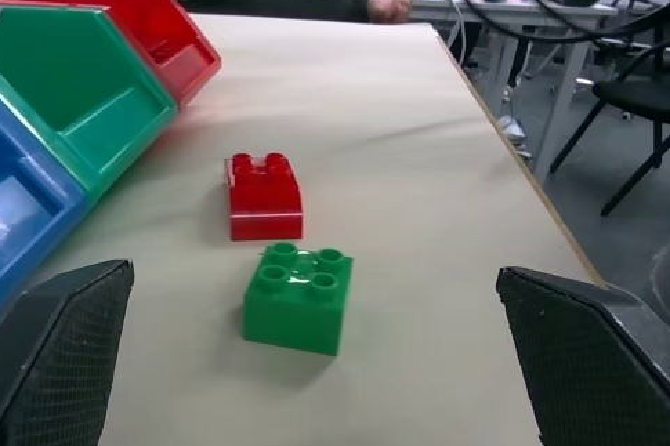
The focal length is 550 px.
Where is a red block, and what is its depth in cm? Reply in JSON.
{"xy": [261, 184], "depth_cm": 25.0}
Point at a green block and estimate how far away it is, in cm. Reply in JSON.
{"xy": [296, 294], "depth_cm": 17.5}
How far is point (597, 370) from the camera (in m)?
0.072
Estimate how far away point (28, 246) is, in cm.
16.8
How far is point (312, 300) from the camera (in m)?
0.173
